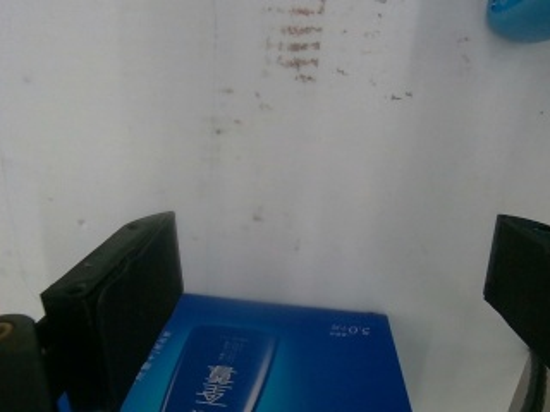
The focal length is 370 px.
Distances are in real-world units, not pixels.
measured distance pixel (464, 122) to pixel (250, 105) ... 0.163 m.
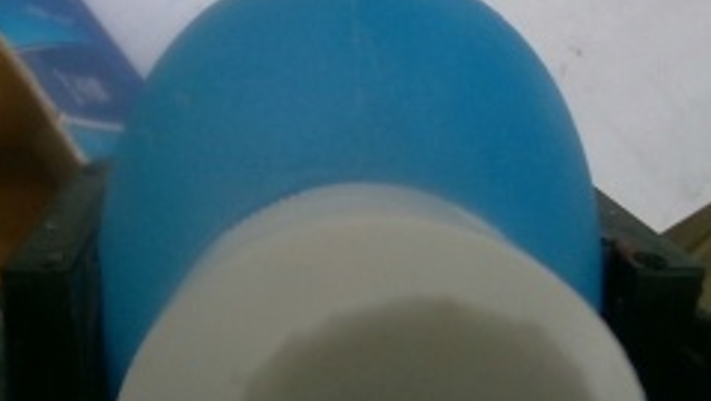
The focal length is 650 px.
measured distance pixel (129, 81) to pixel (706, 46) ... 0.348 m.
